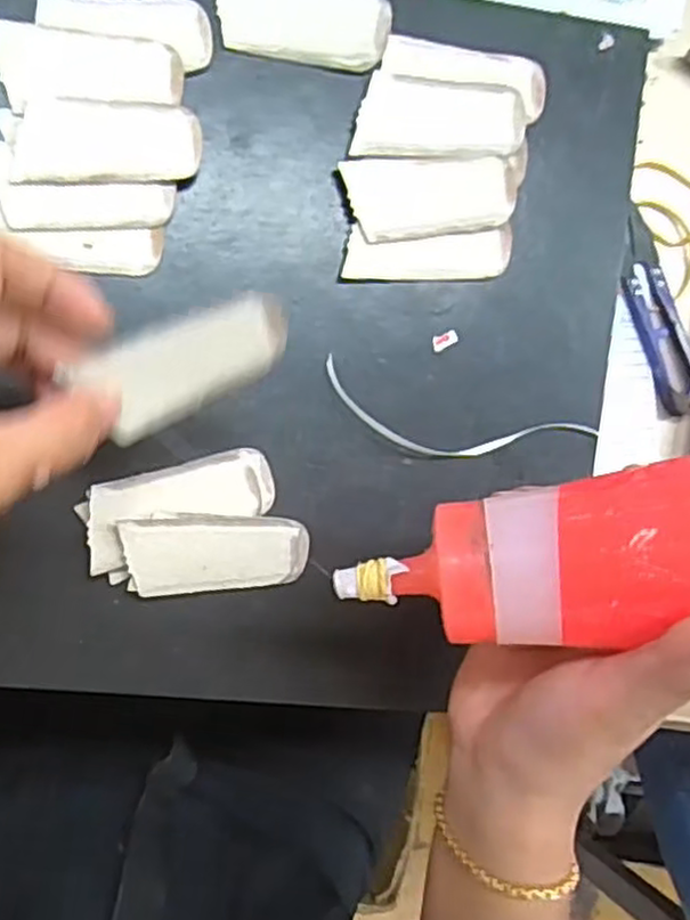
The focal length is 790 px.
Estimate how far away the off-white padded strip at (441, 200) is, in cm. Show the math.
Edges: (347, 202), (517, 199)
Physical size ~ 7.0 cm
Apparent size = sqrt((517 - 347)**2 + (202 - 199)**2) = 170 px
Distance from the camera = focal length * physical size / apparent size = 790 * 7.0 / 170 = 32.5 cm
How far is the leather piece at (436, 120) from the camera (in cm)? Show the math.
Edges: (354, 120), (527, 120)
Physical size ~ 7.1 cm
Apparent size = 527 - 354 = 173 px
Distance from the camera = focal length * physical size / apparent size = 790 * 7.1 / 173 = 32.4 cm
